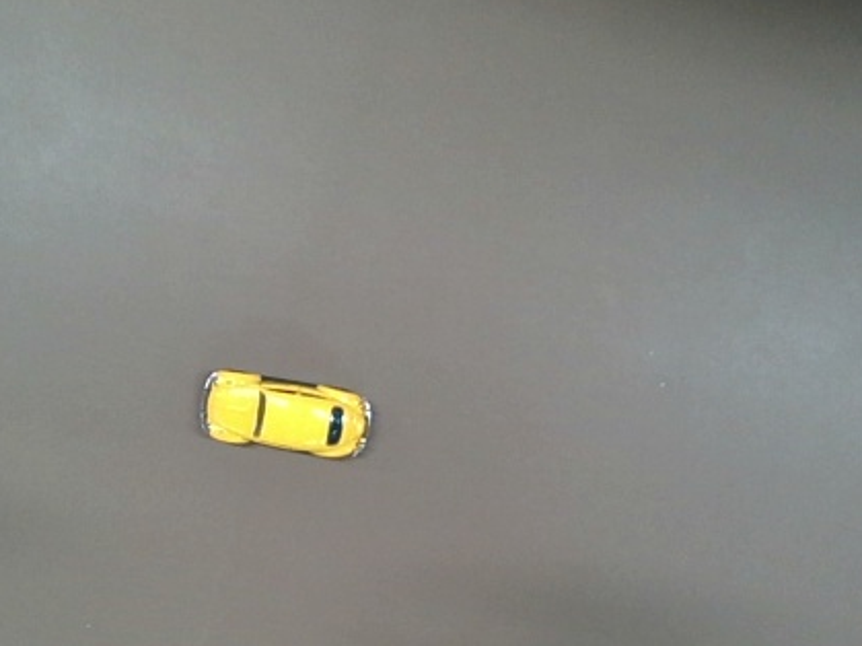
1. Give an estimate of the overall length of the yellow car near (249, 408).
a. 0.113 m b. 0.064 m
a.
